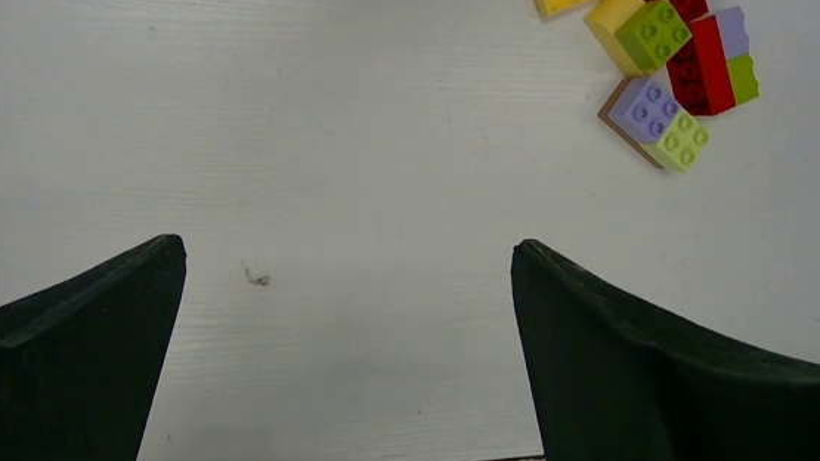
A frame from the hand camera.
Which side edge of the frame is the lavender brick at column 644, row 111 farthest from: left or right?
Answer: left
Which of the lavender brick at column 644, row 111 or the small lime brick at column 655, row 33 sits with a smaller gap to the image's lower border?
Answer: the lavender brick
If the photo is revealed on screen with a downward wipe, which of the small lime brick at column 655, row 33 or the lavender brick at column 644, row 111 shows up first?
Answer: the small lime brick
To centre the small lime brick at column 655, row 33, which direction would be counterproductive to pan, right or left?
Answer: left
